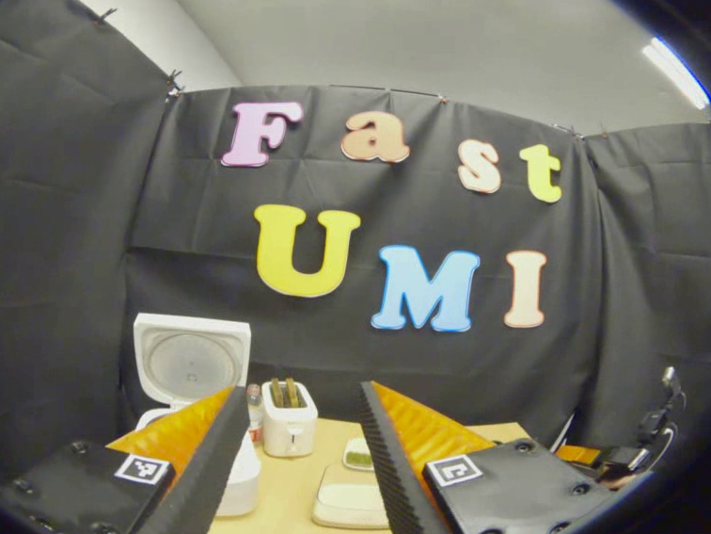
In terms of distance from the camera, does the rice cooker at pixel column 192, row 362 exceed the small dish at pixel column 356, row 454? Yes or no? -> No
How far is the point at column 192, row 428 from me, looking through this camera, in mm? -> Roughly 91 mm
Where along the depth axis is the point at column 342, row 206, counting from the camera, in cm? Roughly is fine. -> Roughly 102 cm
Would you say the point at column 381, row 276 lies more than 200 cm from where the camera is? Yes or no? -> No
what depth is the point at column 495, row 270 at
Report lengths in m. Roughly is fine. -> Roughly 1.04 m
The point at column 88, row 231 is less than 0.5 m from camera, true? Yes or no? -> No
